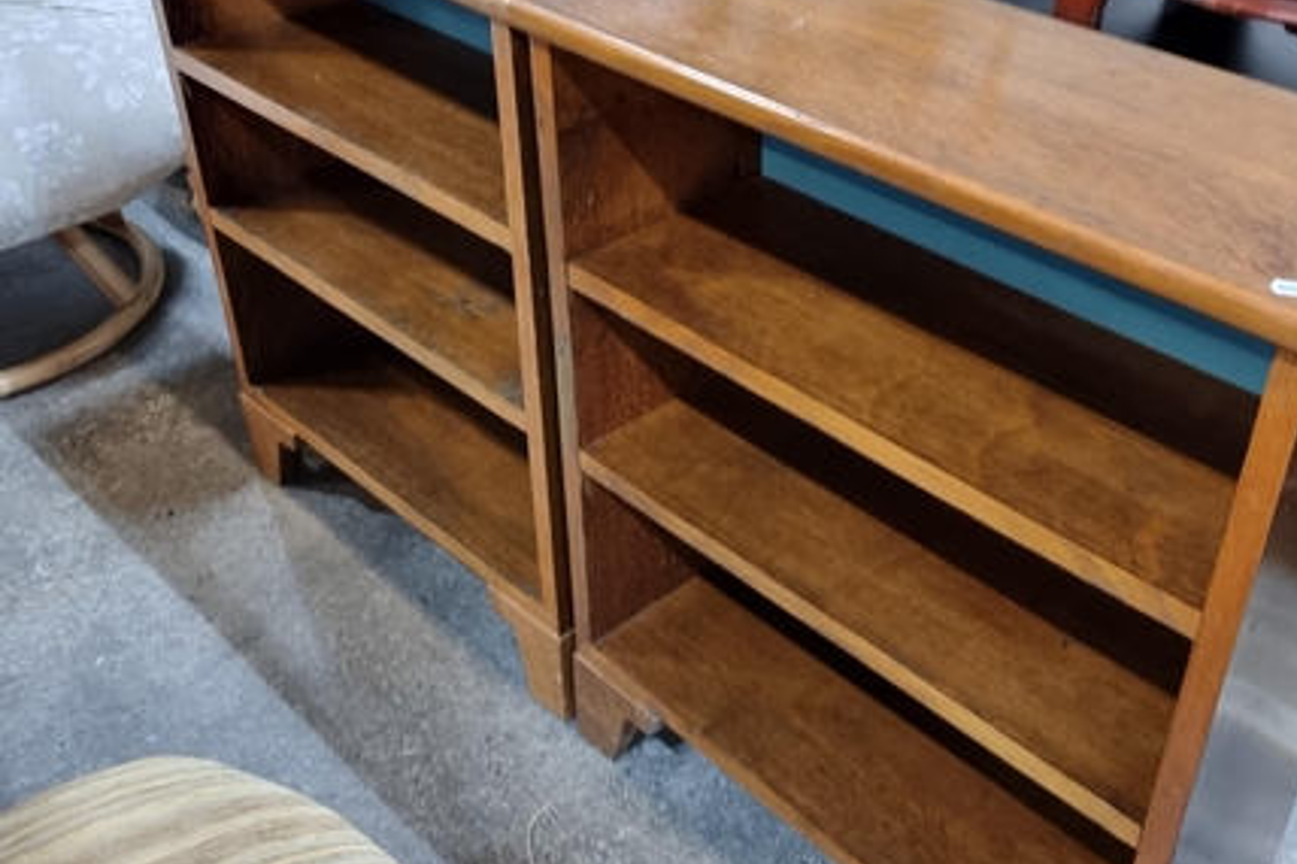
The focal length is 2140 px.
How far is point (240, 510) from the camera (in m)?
2.426
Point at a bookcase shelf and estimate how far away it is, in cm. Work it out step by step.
Location: (916, 389)
Edge pixels: (643, 231), (1213, 559)
Apparent size = √((1213 - 643)² + (559 - 231)²) = 658 px
True size ≈ 51.8 cm
Depth = focal length × true size / apparent size = 2140 × 51.8 / 658 = 168.5 cm
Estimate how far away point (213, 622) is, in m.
2.258
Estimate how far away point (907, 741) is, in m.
1.943
